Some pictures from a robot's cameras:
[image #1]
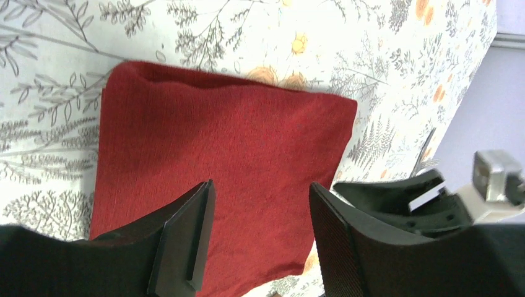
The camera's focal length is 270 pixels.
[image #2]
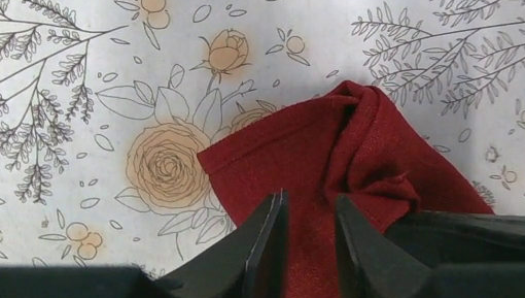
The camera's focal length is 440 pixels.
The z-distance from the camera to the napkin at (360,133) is 17.6 centimeters.
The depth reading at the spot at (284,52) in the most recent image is 19.4 centimeters.
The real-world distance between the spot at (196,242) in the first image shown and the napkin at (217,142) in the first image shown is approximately 9.4 centimeters.
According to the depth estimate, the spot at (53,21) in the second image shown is 19.9 centimeters from the camera.
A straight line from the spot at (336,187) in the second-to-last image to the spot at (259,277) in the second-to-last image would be 14.7 centimeters long.
